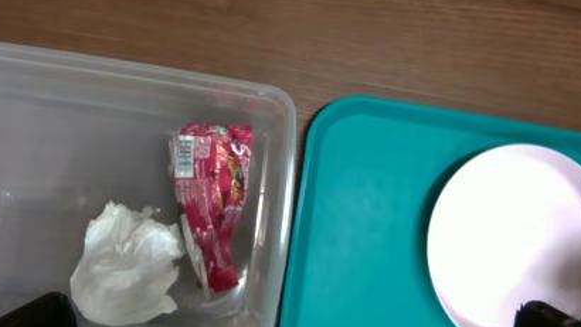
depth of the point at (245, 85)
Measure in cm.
The point at (245, 85) sits about 30.5 centimeters away.
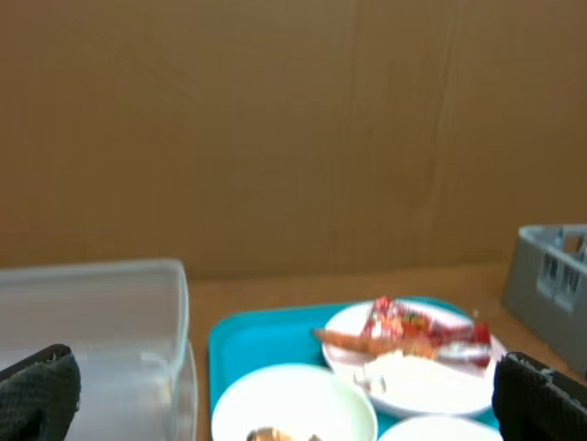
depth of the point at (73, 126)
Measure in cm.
The point at (73, 126) sits about 54.4 centimeters away.
